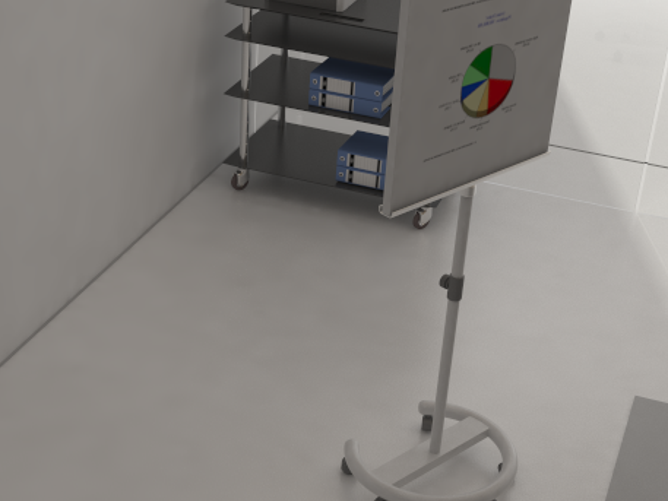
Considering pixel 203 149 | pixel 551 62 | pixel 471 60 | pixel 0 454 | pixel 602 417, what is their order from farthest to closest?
pixel 203 149 > pixel 602 417 > pixel 0 454 > pixel 551 62 > pixel 471 60

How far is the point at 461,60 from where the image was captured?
3.34 meters

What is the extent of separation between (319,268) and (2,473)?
1720mm

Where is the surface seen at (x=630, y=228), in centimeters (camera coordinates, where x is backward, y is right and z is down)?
(-575, 131, -10)

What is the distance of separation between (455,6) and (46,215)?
6.40 feet

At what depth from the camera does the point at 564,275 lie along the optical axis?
532cm

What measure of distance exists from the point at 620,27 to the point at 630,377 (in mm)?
1670

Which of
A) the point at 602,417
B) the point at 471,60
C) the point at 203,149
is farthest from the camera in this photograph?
the point at 203,149

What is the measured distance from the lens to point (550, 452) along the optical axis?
167 inches

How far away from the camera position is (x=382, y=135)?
5.78m

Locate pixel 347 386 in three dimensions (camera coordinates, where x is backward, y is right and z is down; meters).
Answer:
(-4.51, 0.05, 0.48)

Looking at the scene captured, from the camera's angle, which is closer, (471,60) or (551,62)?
(471,60)

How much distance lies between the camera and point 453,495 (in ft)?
12.5

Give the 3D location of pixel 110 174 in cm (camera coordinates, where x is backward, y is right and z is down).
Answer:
(-502, -86, -29)

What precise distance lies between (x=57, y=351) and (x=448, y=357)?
1518mm

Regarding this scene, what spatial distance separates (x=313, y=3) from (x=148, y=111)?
0.83m

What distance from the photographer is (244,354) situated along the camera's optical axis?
15.3 ft

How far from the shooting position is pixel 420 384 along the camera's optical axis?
4.54 m

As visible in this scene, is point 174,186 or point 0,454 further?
point 174,186

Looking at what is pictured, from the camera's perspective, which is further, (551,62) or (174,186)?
(174,186)

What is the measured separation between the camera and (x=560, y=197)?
5979 millimetres

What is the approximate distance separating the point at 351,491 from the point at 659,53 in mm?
2589

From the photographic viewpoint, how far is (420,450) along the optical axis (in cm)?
402
